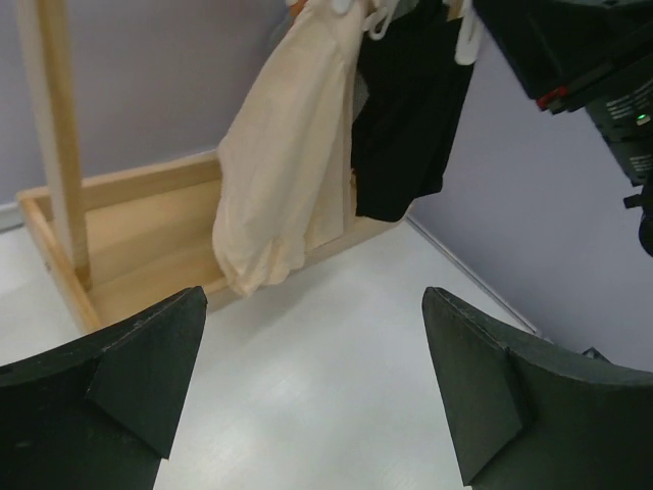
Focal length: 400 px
| the surface at <617, 65> compared to the black underwear located at <408, 112>, nearer | the surface at <617, 65> |
| dist the black underwear located at <408, 112> to the surface at <67, 213> | 34.8 centimeters |
| more distant of the surface at <579, 209> / the cream underwear located at <281, 174> | the surface at <579, 209> |
| foreground pick, the surface at <502, 456> vs the surface at <504, 72> | the surface at <502, 456> |
